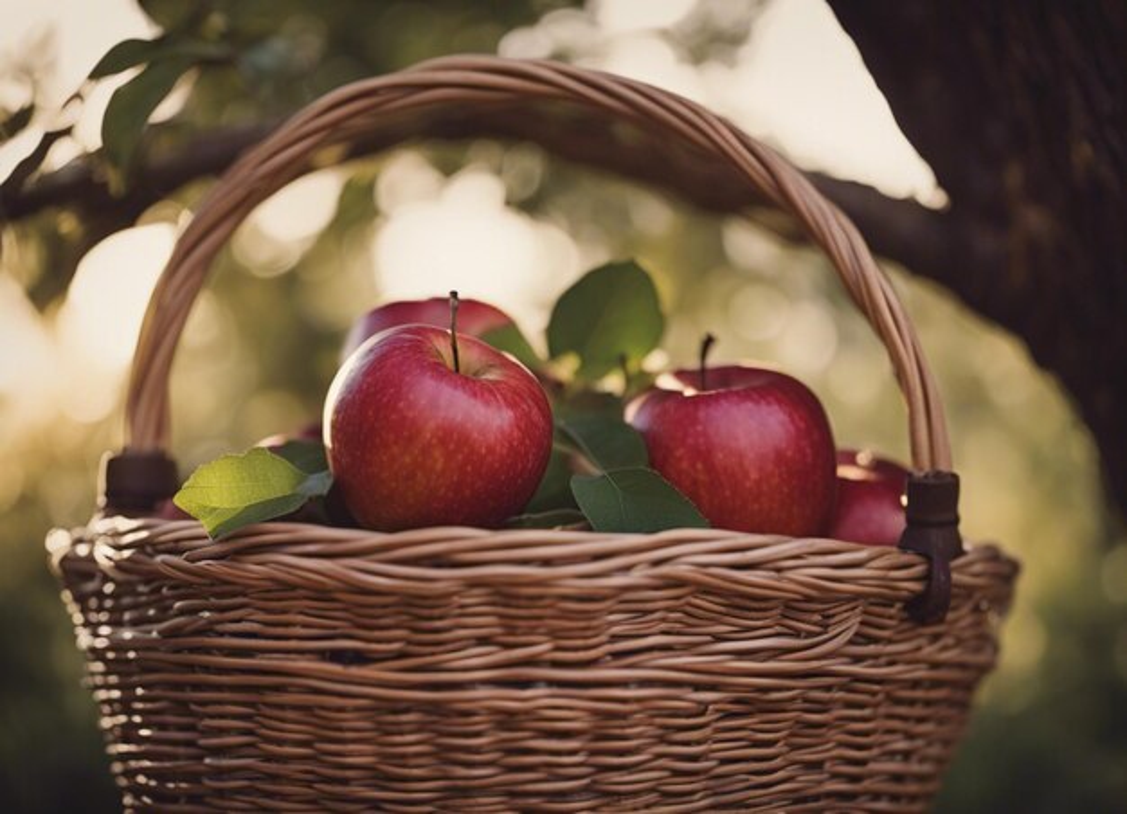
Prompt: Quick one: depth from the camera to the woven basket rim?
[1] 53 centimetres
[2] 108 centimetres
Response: [1]

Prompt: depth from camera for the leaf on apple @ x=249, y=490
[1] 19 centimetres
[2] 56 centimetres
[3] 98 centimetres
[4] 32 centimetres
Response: [2]

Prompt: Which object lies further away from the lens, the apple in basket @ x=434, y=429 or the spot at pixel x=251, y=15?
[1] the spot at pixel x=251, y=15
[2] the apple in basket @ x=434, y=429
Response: [1]

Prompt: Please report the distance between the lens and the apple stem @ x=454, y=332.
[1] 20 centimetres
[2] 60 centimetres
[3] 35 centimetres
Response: [2]

